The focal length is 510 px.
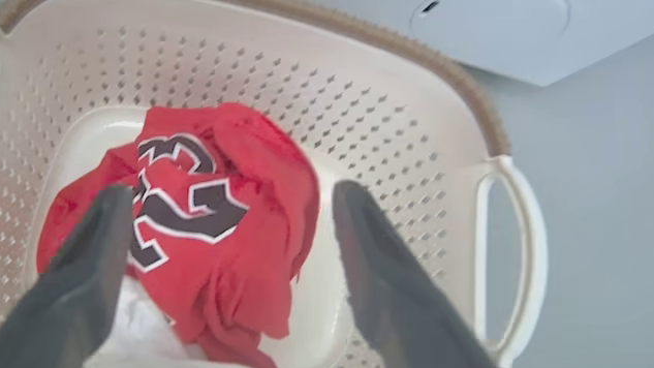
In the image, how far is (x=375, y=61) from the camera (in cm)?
32.4

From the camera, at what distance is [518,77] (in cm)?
50.0

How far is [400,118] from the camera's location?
361 mm

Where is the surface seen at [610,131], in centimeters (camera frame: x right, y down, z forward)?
(28.8, -5.4, 57.4)

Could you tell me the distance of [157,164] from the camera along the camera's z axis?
289mm

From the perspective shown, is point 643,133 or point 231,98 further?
point 643,133

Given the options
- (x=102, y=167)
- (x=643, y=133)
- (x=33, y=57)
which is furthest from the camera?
(x=643, y=133)

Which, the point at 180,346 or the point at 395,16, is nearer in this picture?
the point at 180,346

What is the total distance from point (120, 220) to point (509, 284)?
0.435 m

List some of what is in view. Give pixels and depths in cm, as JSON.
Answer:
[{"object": "cream basket", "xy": [249, 47], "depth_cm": 32.0}, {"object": "crumpled red garment", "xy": [226, 222], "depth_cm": 28.6}]

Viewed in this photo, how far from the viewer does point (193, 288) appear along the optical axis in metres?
0.283

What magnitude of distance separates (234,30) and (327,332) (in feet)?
0.765

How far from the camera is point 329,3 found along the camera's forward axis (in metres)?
0.418

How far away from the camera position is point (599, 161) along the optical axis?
1.834 ft

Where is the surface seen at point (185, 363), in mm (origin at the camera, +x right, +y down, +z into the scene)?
(-82, 104, 289)

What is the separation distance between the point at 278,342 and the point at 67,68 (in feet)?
0.792

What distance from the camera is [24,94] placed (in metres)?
0.266

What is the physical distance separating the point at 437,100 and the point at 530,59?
0.578 feet
